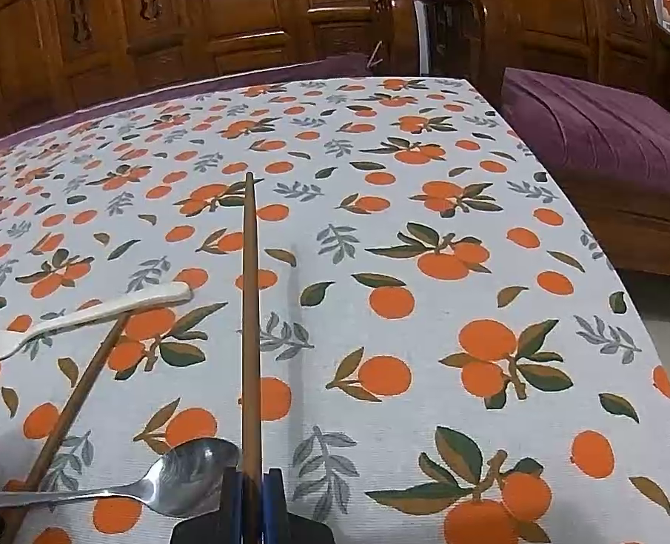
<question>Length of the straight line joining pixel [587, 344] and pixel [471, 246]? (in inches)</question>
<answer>3.4 inches.</answer>
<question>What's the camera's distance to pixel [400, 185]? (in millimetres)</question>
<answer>312 millimetres.</answer>
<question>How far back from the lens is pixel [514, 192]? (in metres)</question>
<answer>0.304 metres.</answer>
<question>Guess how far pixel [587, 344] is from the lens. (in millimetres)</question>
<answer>194 millimetres.</answer>
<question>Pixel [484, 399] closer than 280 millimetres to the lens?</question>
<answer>Yes.</answer>
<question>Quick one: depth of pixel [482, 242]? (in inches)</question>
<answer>10.1 inches.</answer>
